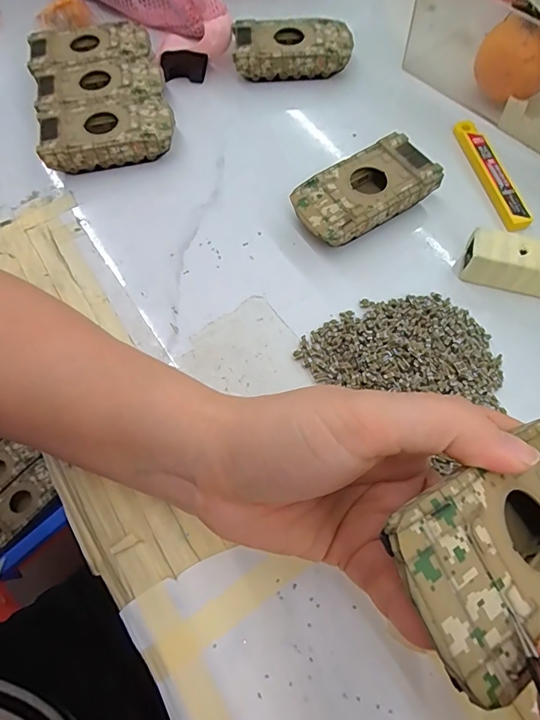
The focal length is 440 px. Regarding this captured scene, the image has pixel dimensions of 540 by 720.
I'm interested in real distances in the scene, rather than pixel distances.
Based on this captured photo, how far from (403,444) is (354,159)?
231 millimetres

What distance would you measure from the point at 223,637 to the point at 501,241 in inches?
10.52

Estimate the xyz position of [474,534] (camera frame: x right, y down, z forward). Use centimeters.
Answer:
(5.8, 4.9, 12.3)

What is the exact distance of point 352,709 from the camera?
0.20 m

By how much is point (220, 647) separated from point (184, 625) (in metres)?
0.02

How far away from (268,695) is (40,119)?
0.39 m

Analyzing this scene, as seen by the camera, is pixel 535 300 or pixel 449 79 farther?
pixel 449 79

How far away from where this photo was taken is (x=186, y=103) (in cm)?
37.6

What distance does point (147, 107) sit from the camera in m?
0.33

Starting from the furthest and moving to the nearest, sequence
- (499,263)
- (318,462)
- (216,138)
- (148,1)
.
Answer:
(148,1)
(216,138)
(499,263)
(318,462)

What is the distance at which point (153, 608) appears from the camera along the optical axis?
0.695 feet

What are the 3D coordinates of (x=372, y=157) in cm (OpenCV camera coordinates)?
(7.1, -13.9, 30.1)

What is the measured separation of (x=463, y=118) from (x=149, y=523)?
0.37 m

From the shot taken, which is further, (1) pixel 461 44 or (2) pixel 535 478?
(1) pixel 461 44

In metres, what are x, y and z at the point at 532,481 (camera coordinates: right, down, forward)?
(0.089, 0.041, 0.148)

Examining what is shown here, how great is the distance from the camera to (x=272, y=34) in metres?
0.37

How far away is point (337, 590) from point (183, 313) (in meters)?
0.18

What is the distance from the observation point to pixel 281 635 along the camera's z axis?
0.21m

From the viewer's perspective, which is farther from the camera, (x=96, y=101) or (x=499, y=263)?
(x=96, y=101)

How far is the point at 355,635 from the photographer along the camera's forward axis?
20.7 centimetres

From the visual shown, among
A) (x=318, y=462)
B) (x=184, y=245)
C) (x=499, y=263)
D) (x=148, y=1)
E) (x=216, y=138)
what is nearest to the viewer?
(x=318, y=462)

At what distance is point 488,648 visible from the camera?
11.0 centimetres

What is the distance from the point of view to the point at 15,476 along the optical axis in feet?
1.68
